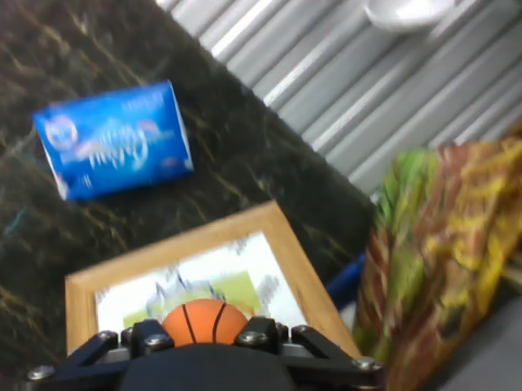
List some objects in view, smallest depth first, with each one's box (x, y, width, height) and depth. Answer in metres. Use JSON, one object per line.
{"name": "wooden picture frame", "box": [65, 202, 295, 155], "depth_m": 0.457}
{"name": "blue tissue pack", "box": [33, 81, 159, 119], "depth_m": 0.483}

